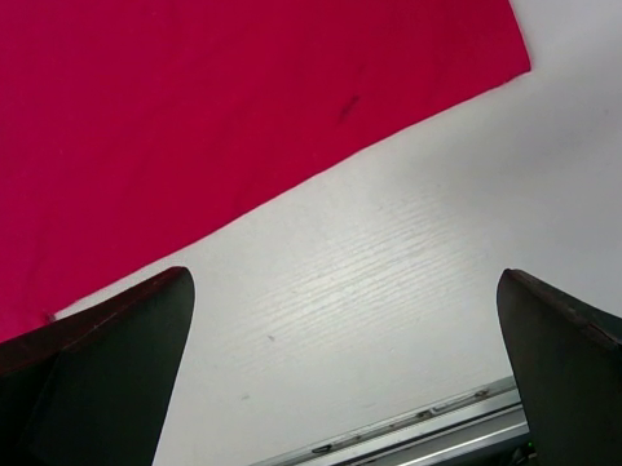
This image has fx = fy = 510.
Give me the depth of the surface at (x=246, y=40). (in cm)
32.2 cm
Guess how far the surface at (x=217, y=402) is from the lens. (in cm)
40.8 cm
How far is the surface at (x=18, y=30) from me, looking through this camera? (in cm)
35.6 cm
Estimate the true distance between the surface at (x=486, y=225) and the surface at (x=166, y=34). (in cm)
24.4 cm
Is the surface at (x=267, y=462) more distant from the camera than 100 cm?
nope
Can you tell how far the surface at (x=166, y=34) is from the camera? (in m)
0.333 m
